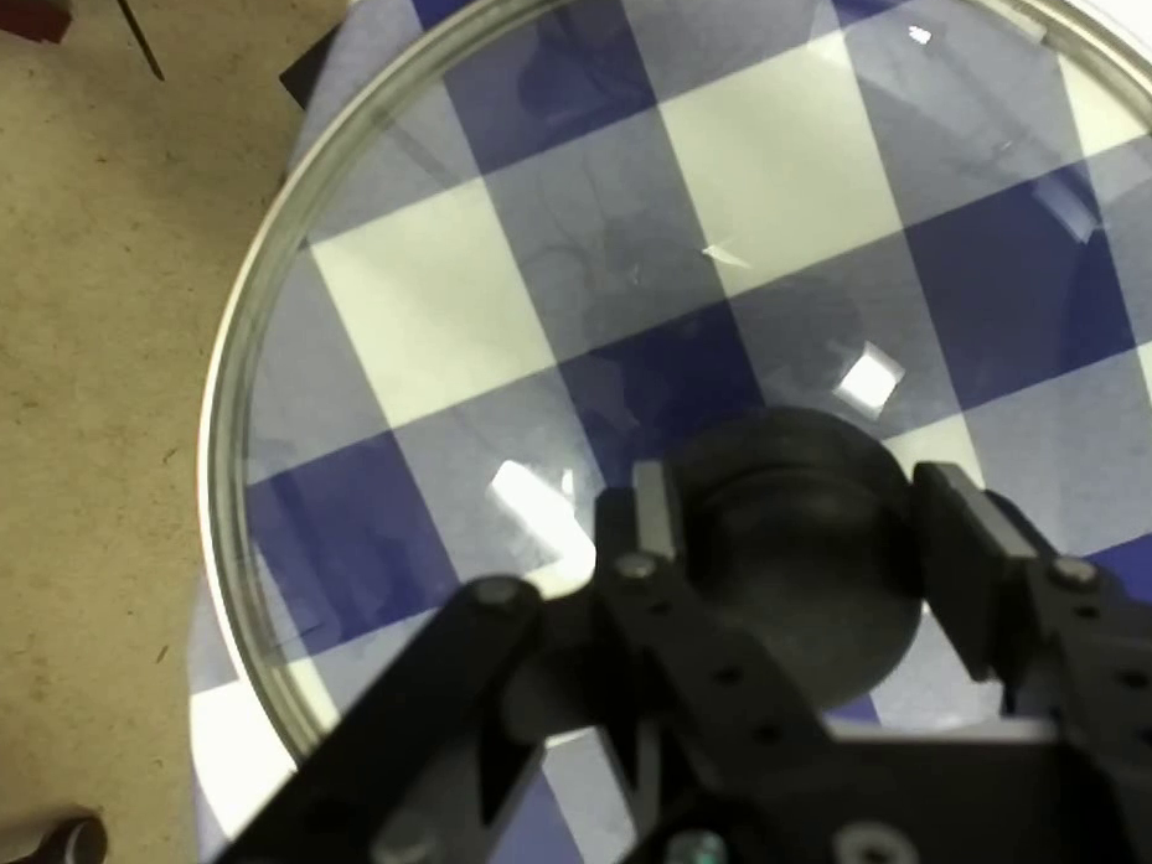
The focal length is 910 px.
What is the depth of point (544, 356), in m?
0.21
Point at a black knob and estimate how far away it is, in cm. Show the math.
Location: (810, 615)
Endpoints: (703, 434), (912, 642)
Apparent size = sqrt((912 - 703)**2 + (642 - 434)**2) = 295 px
True size ~ 5.5 cm
Depth = focal length * true size / apparent size = 910 * 5.5 / 295 = 17.0 cm
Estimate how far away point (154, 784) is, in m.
1.14
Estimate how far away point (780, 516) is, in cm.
16.2
